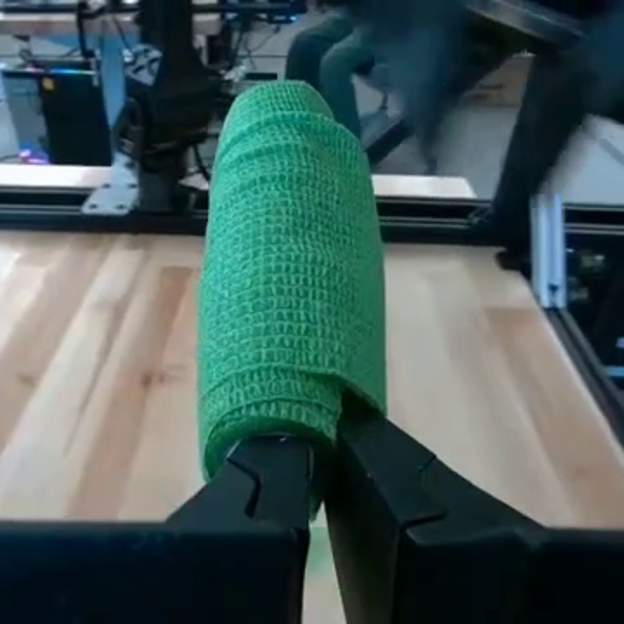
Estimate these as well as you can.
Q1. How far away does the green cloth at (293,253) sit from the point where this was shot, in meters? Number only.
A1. 0.098

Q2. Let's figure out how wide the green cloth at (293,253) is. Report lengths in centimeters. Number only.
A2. 3.4

